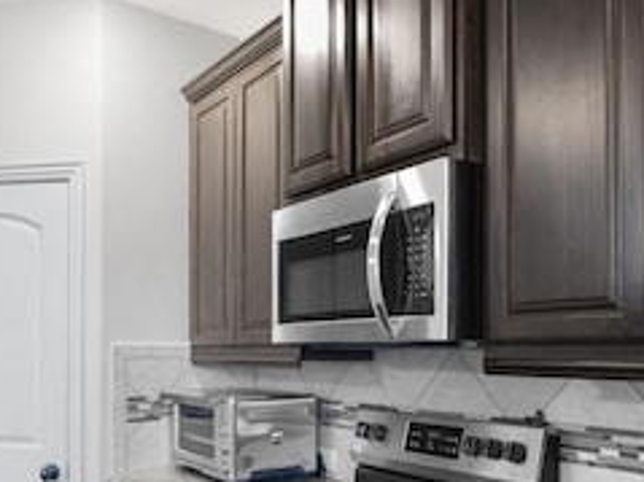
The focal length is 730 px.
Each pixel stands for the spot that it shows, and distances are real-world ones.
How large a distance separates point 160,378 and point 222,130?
3.30 ft

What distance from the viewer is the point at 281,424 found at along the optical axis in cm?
247

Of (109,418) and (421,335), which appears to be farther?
(109,418)

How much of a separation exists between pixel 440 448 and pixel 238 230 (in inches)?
44.5

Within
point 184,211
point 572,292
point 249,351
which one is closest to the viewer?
point 572,292

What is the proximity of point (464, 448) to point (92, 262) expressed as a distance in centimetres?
166

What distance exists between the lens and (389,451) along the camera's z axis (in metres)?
2.10

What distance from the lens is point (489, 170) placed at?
160cm

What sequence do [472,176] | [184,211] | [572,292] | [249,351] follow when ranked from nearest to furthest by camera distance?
[572,292]
[472,176]
[249,351]
[184,211]

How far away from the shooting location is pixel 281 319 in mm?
2172

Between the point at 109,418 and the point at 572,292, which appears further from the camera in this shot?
the point at 109,418

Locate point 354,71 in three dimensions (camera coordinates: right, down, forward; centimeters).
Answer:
(9, -42, 196)

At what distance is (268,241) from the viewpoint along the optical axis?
2483 millimetres

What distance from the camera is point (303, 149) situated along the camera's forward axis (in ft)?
6.93

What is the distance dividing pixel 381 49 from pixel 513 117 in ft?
1.47

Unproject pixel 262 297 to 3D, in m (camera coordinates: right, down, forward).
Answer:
(-0.20, 0.21, 2.49)

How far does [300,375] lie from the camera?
2.79 meters

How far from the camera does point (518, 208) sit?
4.96ft

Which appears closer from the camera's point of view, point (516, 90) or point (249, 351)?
point (516, 90)

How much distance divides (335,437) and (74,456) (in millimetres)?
1023

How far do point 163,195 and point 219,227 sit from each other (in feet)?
1.26

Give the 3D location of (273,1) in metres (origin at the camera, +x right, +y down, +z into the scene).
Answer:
(-0.18, -0.91, 3.05)

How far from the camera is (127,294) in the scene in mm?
2897
